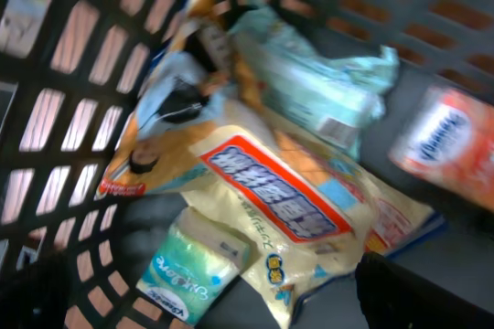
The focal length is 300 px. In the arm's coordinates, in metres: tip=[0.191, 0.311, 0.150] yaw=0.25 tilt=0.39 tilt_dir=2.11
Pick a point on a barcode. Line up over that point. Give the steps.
Barcode: pixel (335, 131)
Going straight down, the gripper lands at: (228, 200)
Offset right in the picture: about 0.067 m
Offset up in the picture: about 0.049 m
Picture right, in the arm's axes = (cos(yaw), sin(yaw)) = (cos(0.25), sin(0.25)) = (0.969, 0.247)
Picture up, in the arm's axes = (-sin(yaw), cos(yaw)) = (-0.247, 0.969)
Move = offset right * picture right + offset up * picture up = 0.067 * (0.969, 0.247) + 0.049 * (-0.247, 0.969) = (0.053, 0.064) m
Target = tip + move = (0.191, 0.311) + (0.053, 0.064) = (0.244, 0.375) m
Length of the move = sqrt(0.053^2 + 0.064^2) = 0.083 m
Lined up before moving (within 0.02 m)? 0.083 >= 0.02, so no
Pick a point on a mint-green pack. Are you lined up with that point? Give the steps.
Mint-green pack: pixel (199, 259)
Going straight down, the gripper lands at: (228, 200)
Offset right in the picture: about -0.017 m
Offset up in the picture: about -0.036 m
Picture right, in the arm's axes = (cos(yaw), sin(yaw)) = (cos(0.25), sin(0.25)) = (0.969, 0.247)
Picture up, in the arm's axes = (-sin(yaw), cos(yaw)) = (-0.247, 0.969)
Move = offset right * picture right + offset up * picture up = -0.017 * (0.969, 0.247) + (-0.036) * (-0.247, 0.969) = (-0.008, -0.039) m
Target = tip + move = (0.191, 0.311) + (-0.008, -0.039) = (0.183, 0.272) m
Length of the move = sqrt((-0.008)^2 + (-0.039)^2) = 0.040 m
Lined up (within 0.02 m)? 0.040 >= 0.02, so no
